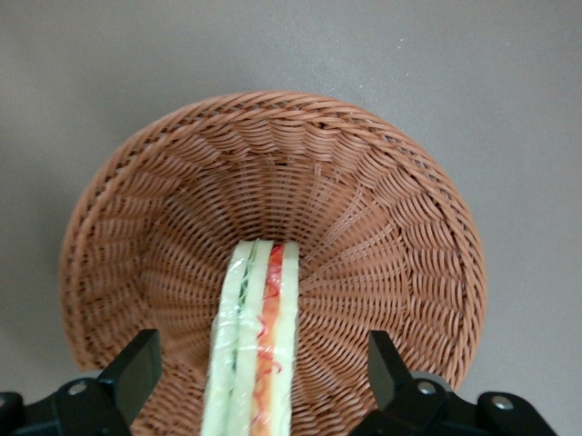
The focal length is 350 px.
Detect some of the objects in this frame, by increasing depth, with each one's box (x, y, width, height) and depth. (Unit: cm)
wrapped sandwich: [201, 241, 97, 195], 20.4 cm
brown wicker basket: [60, 92, 426, 344], 27.5 cm

